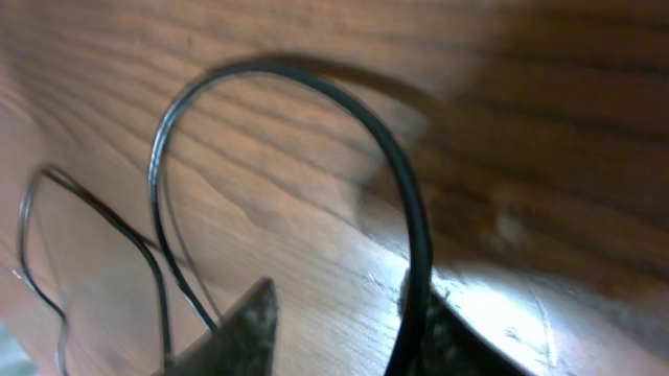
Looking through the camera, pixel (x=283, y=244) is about 5.4 inches away.
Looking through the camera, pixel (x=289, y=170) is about 4.9 inches away.
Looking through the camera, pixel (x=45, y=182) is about 10.8 inches away.
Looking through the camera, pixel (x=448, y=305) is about 4.1 inches away.
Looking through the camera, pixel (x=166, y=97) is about 6.0 inches away.
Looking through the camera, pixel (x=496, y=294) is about 3.7 inches away.
